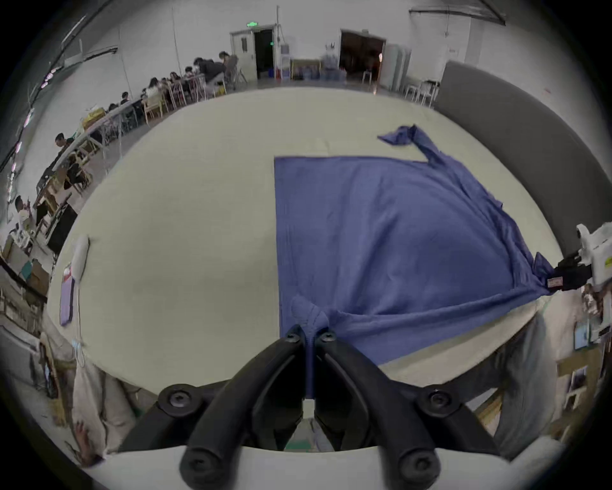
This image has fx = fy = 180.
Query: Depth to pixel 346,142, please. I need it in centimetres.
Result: 40.2
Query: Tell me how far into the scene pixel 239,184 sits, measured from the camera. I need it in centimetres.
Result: 30.3
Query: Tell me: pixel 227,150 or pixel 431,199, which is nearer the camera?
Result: pixel 431,199
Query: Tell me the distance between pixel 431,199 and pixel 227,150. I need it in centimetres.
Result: 45.4
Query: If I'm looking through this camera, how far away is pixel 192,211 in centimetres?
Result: 26.9
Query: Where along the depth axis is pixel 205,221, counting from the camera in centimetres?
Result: 25.8
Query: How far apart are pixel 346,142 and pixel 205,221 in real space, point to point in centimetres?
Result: 36.9
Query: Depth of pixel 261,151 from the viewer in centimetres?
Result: 37.0
